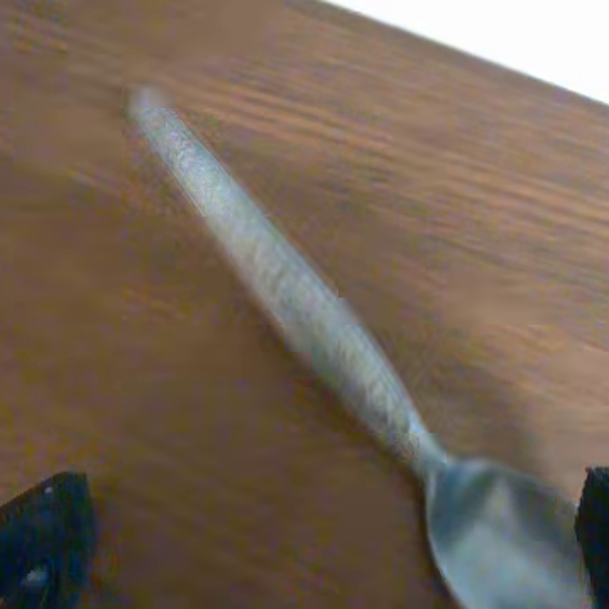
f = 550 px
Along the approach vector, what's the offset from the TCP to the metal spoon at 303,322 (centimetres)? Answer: ~3.3 centimetres.
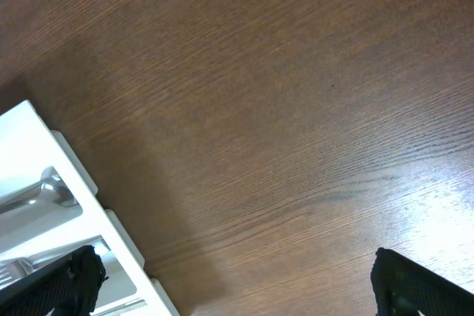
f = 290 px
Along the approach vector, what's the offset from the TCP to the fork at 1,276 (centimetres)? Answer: ~20.5 centimetres.
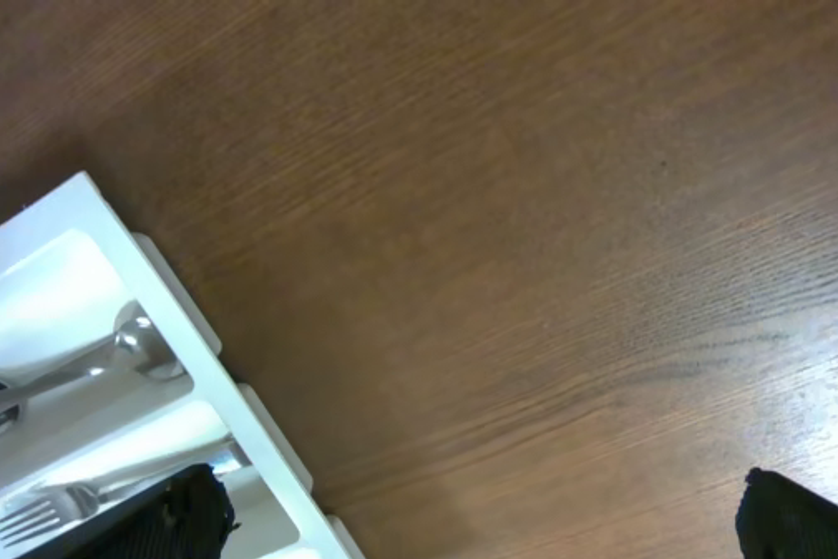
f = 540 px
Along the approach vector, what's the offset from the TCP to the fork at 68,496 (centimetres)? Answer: ~18.6 centimetres.
